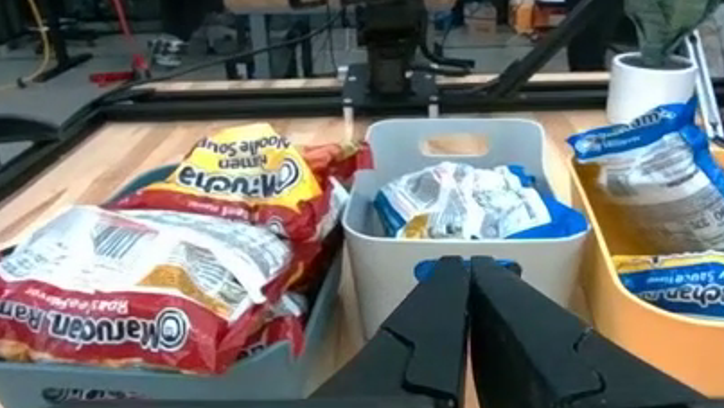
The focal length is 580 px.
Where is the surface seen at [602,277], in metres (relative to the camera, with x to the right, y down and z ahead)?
(0.124, 0.038, 0.291)

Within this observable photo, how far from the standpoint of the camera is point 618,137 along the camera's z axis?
0.345 m

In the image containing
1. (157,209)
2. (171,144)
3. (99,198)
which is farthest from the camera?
(171,144)

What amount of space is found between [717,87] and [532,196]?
1.967ft

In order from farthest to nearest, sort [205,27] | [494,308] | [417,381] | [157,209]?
[205,27] > [157,209] > [494,308] > [417,381]

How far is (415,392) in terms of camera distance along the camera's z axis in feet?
0.195

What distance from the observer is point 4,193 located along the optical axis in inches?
23.09

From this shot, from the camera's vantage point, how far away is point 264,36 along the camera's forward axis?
2080 mm

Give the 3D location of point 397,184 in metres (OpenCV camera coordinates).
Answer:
(0.025, -0.014, 0.394)

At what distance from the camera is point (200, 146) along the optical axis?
352 mm

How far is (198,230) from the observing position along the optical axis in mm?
274

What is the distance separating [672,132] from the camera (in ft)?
1.027

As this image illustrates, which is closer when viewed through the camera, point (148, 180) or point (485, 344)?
point (485, 344)

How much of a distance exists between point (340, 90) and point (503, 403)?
2.426 feet

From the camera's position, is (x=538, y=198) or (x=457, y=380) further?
(x=538, y=198)

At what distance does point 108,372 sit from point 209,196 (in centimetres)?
10.9

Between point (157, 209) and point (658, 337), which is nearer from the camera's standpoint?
point (658, 337)

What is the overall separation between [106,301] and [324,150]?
0.514 feet

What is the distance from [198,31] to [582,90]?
400.8cm

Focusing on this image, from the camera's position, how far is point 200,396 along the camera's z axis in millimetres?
254

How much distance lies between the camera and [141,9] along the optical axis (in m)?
4.580

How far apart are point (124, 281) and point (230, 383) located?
60 mm

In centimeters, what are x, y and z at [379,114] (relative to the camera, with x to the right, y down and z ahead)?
(2.4, -11.6, 74.6)
